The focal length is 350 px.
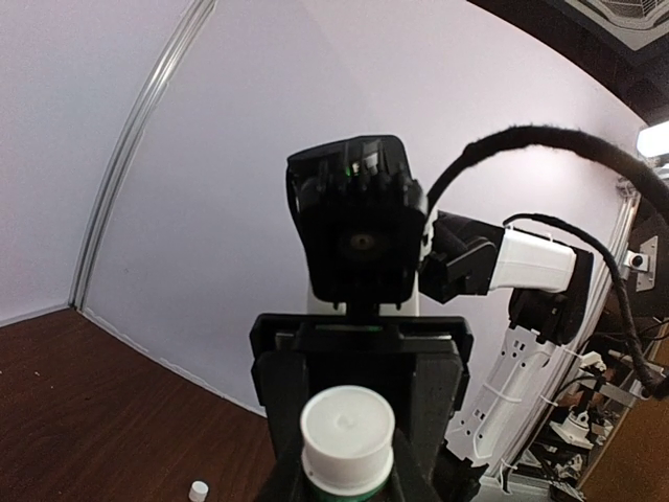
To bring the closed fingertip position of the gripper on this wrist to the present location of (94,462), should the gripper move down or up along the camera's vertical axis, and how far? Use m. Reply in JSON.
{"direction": "down", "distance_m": 0.182}

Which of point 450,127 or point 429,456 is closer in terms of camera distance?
point 429,456

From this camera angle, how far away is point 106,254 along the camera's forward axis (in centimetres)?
63.6

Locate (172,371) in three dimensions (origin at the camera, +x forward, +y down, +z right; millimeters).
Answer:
(576, 204, -315)

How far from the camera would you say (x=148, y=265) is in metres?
0.64

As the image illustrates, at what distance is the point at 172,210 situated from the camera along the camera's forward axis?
0.63 meters

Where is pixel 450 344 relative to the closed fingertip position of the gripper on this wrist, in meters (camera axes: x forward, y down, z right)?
(0.048, -0.018, 0.044)

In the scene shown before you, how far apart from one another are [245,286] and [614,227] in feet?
2.59

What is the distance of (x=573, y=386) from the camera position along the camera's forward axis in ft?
2.00

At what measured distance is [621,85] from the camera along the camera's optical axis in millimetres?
1870

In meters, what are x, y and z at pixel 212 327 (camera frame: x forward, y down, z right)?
(0.641, 0.129, -0.253)

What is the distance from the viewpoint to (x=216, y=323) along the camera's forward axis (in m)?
0.64

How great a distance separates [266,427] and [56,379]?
35.4cm

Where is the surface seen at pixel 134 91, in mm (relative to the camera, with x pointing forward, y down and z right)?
(574, -345, -427)

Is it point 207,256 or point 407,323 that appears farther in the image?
point 207,256

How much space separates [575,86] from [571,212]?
298 mm

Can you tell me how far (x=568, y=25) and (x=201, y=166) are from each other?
2.98 m

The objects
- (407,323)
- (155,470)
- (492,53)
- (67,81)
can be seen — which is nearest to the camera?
(407,323)

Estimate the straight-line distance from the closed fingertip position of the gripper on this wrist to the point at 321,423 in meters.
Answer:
0.04

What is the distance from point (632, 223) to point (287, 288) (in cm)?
76.1

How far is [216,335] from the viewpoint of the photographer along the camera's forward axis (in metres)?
0.64

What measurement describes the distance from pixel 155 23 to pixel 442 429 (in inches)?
30.75

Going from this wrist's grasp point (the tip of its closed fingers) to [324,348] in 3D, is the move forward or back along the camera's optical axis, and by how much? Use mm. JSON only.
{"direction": "forward", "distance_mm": 46}

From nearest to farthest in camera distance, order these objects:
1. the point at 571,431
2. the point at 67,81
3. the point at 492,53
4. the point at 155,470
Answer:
the point at 155,470
the point at 67,81
the point at 492,53
the point at 571,431

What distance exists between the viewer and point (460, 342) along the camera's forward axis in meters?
0.15

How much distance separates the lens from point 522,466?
740 millimetres

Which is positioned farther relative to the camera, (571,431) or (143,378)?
(571,431)
